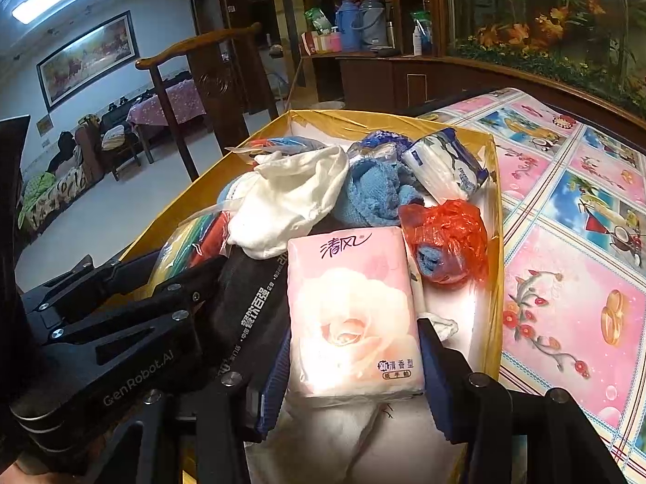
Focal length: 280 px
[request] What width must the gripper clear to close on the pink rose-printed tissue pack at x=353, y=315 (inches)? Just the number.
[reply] 1.9
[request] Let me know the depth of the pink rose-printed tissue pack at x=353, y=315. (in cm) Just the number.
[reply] 10.6
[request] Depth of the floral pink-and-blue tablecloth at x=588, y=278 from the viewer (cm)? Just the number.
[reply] 15.8
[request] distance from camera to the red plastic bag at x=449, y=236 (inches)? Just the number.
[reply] 5.9
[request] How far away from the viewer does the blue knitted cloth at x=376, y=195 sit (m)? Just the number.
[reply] 0.163
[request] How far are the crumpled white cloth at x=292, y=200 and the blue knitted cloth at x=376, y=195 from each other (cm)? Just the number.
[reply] 4.8
